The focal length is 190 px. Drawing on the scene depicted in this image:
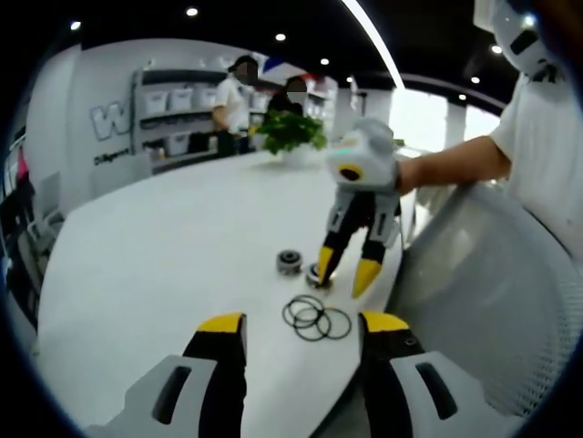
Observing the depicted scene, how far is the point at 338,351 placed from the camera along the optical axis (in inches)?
6.88

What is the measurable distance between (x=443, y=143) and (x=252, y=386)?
5.401 metres

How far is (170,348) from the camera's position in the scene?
0.152m

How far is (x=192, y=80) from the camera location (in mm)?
1734

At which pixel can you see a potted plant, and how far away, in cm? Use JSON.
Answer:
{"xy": [291, 132], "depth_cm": 83.6}

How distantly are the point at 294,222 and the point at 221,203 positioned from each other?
0.736 feet

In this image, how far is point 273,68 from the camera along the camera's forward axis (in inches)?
107.41

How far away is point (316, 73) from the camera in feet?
11.404

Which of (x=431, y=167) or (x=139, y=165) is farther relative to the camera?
(x=139, y=165)

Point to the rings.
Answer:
[316,318]

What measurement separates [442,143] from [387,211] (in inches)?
204.09

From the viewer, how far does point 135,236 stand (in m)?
0.336

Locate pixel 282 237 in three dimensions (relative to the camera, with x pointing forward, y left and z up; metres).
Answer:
(0.374, 0.029, -0.025)

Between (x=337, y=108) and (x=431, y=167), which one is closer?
(x=431, y=167)

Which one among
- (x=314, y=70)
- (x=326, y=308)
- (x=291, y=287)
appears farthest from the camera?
(x=314, y=70)

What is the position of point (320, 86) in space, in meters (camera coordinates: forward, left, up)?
(3.539, -0.507, 3.116)

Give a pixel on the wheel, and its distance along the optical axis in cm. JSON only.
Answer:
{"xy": [289, 262], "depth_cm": 28.5}

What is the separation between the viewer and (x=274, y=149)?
35.57 inches

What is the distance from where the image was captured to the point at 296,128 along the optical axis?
81.9cm

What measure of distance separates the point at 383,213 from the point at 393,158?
6.5 cm
